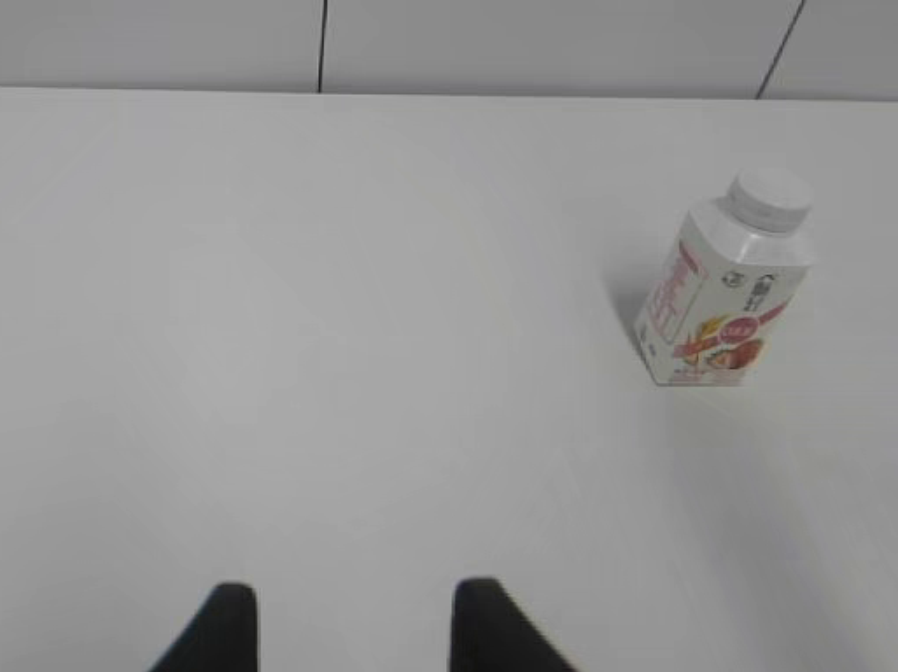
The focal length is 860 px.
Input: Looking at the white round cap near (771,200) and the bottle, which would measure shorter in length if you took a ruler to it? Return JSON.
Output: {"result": "white round cap"}
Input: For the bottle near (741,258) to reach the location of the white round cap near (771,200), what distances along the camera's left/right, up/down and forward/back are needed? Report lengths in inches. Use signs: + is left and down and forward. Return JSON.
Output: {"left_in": -0.4, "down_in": -0.9, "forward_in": -0.2}
